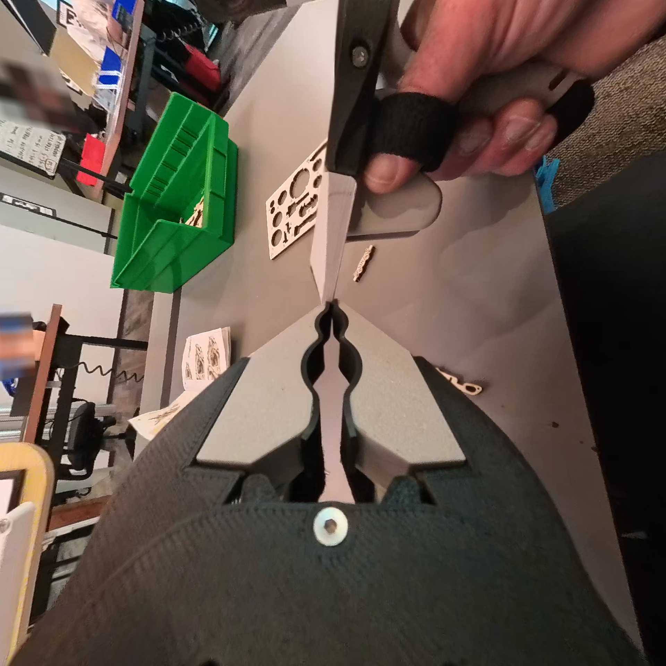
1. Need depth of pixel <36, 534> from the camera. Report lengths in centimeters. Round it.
28cm
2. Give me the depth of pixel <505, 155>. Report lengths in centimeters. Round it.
13cm
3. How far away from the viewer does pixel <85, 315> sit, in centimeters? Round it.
373cm
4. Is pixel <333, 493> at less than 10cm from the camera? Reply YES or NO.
NO
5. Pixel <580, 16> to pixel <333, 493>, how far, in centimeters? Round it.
29cm
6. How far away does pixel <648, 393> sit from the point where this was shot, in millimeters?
120mm
